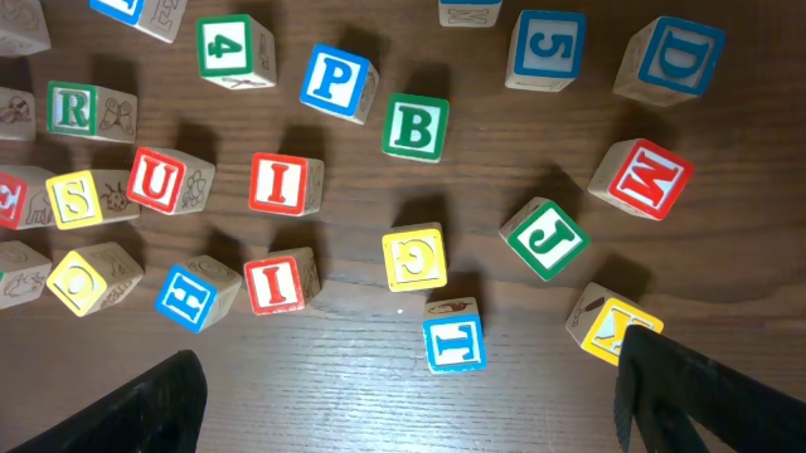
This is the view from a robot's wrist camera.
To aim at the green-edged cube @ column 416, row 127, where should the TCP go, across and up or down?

Just 0.8 cm right and 3.1 cm up.

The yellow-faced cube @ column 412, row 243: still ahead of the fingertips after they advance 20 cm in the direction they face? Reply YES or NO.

NO

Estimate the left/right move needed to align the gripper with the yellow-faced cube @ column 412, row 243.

0.6 cm right or so.

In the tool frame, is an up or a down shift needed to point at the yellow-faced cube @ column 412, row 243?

It's down.

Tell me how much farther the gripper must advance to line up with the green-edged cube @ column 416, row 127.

Estimated 13.2 cm.

